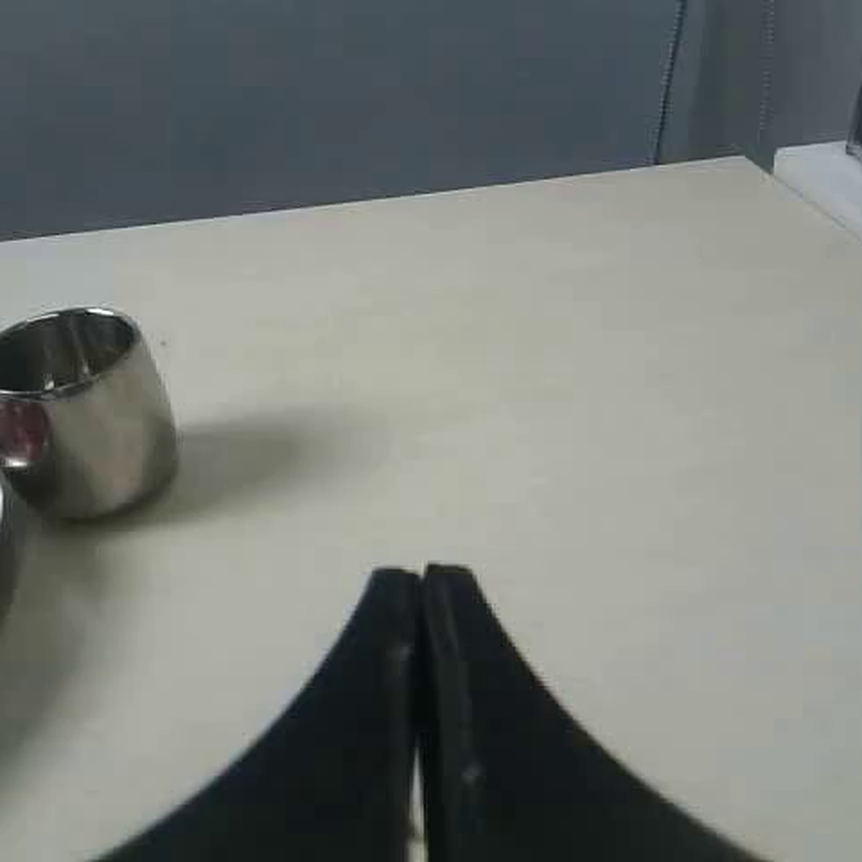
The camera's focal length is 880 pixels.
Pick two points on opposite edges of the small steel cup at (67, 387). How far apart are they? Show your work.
Real size ≈ 9.4 cm
Edges: (44, 315), (110, 515)
Size in the image = √((110 − 44)² + (515 − 315)²) = 211 px
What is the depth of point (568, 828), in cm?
6.2
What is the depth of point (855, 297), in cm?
51.5
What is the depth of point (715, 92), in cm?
99.2
